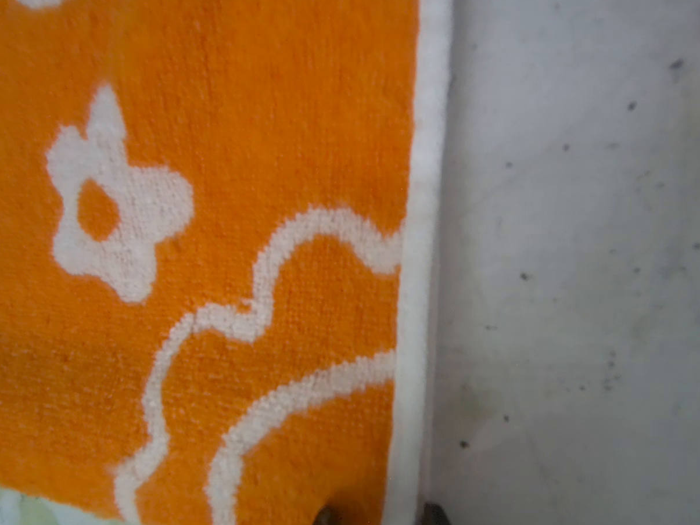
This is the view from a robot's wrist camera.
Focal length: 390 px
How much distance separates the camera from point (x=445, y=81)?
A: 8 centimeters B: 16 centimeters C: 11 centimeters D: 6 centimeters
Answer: A
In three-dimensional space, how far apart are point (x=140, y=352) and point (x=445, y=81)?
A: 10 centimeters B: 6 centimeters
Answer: A
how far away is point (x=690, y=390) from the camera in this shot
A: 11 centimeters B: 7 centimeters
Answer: B
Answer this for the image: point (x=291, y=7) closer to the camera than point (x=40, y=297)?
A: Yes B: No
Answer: A
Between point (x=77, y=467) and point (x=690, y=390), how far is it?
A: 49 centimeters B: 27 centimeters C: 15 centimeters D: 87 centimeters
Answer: C
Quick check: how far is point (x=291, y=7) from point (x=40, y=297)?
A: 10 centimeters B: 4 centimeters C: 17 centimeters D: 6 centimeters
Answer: A
